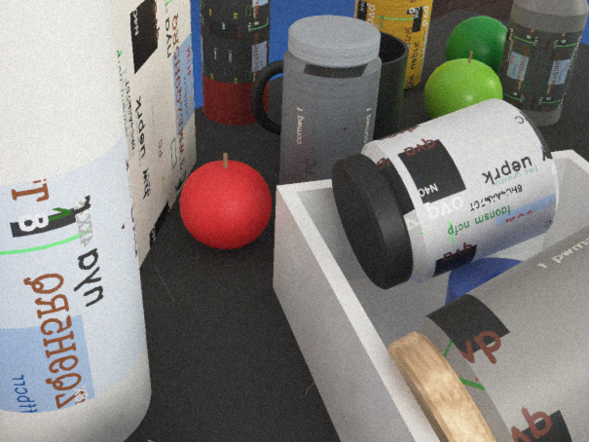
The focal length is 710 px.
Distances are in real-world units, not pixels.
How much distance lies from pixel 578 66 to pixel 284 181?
1.514 feet

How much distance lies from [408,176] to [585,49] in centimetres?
61.1

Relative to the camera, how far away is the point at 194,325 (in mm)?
416

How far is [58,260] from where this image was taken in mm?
270

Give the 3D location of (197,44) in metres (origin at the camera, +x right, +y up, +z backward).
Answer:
(-0.364, 0.661, -2.651)

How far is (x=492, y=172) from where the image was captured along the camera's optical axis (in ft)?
1.111

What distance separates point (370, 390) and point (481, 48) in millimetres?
486

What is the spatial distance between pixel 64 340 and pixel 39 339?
1.0 cm

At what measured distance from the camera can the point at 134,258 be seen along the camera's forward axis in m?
0.314

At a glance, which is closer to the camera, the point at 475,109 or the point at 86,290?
the point at 86,290

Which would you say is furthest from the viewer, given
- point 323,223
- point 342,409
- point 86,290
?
point 323,223

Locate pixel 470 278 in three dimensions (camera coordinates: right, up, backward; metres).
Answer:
(0.091, -0.030, -0.366)

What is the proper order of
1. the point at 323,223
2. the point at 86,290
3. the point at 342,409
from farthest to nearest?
1. the point at 323,223
2. the point at 342,409
3. the point at 86,290

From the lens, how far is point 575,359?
0.829 ft

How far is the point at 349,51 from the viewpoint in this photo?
1.413ft

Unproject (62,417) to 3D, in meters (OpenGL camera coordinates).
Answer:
(-0.103, -0.087, -0.313)

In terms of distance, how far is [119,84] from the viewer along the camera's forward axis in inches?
10.78

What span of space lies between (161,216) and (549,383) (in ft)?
1.017

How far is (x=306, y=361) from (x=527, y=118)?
175 mm

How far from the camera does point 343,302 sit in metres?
0.324

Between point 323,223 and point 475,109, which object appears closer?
point 475,109

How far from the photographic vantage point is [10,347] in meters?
0.286

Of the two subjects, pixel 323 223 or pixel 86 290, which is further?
pixel 323 223
